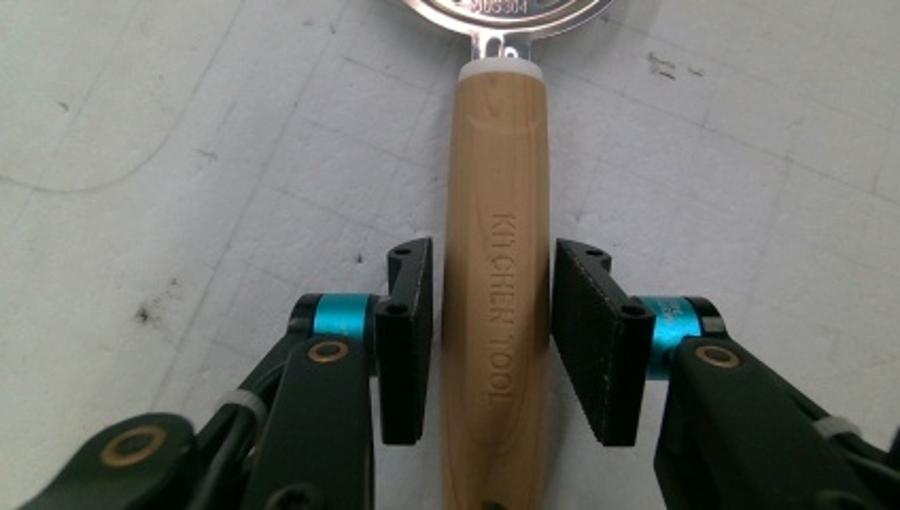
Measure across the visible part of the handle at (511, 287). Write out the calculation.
Physical size: about 2.2 cm
Edge pixels: (444, 287), (548, 287)
Size in pixels = 548 - 444 = 104 px
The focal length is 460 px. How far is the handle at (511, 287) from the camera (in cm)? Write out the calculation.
Distance = focal length * physical size / size in pixels = 460 * 2.2 / 104 = 9.7 cm
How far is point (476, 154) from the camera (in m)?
0.10
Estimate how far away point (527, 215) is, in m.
0.10
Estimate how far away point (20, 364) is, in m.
0.11
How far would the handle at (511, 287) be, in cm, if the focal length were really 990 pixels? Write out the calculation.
Distance = focal length * physical size / size in pixels = 990 * 2.2 / 104 = 20.9 cm
